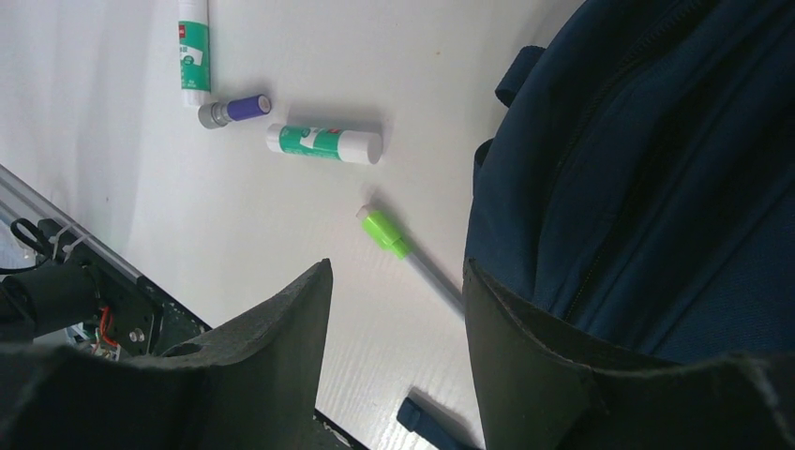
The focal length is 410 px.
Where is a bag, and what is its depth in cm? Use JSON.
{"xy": [633, 215], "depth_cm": 14.1}
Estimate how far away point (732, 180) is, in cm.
12.9
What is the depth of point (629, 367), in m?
0.06
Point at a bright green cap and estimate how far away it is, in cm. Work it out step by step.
Location: (376, 224)
Edge pixels: (362, 209), (405, 255)
Span in pixels = √((405 − 362)² + (255 − 209)²) = 63 px
True span ≈ 4.0 cm
Depth = focal length × true span / span in pixels = 410 × 4.0 / 63 = 26.0 cm
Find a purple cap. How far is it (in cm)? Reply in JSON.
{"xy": [252, 107], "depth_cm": 28.3}
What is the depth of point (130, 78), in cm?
35.3
